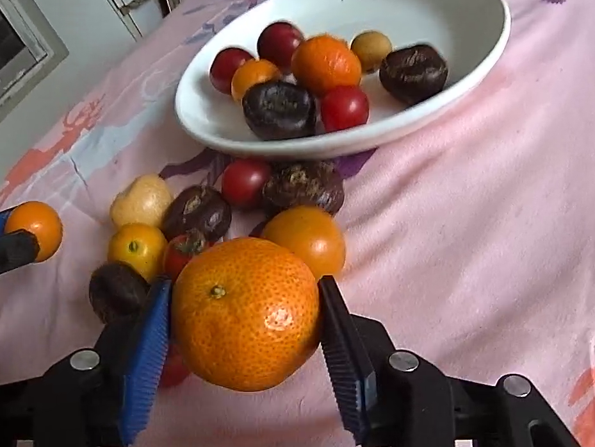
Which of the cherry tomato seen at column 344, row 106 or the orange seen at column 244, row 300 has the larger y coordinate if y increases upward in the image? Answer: the cherry tomato
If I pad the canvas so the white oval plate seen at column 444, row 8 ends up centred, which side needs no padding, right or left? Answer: left
